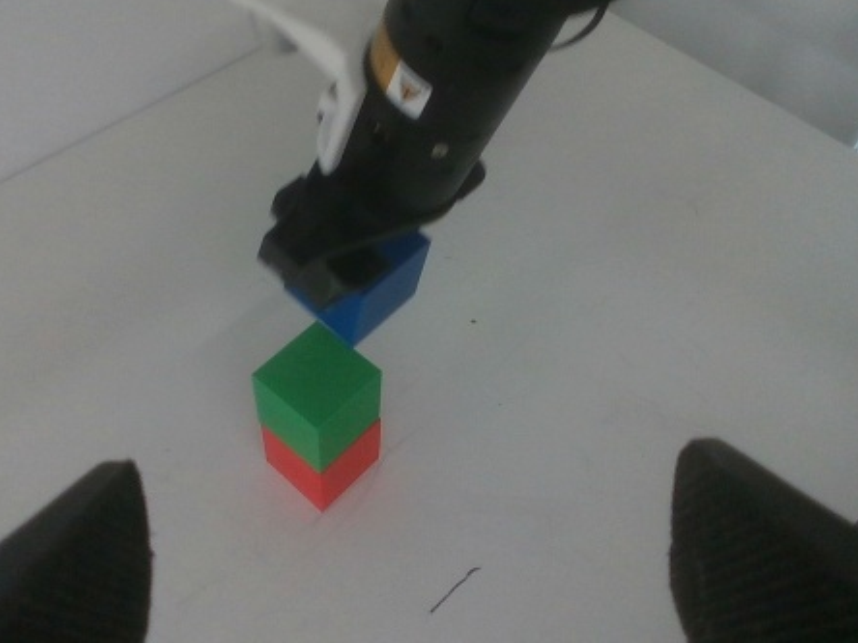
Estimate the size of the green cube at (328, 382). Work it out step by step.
Actual size ≈ 6.6 cm
Opposite edges: (277, 434), (358, 353)
Size in the image = √((358 - 277)² + (434 - 353)²) = 115 px
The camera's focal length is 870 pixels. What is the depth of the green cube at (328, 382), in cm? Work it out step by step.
Distance = focal length · actual size / size in the image = 870 · 6.6 / 115 = 49.9 cm
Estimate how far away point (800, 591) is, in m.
0.086
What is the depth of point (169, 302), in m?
0.642
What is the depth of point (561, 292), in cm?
64.1
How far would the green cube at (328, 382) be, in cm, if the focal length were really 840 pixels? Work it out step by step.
Distance = focal length · actual size / size in the image = 840 · 6.6 / 115 = 48.2 cm
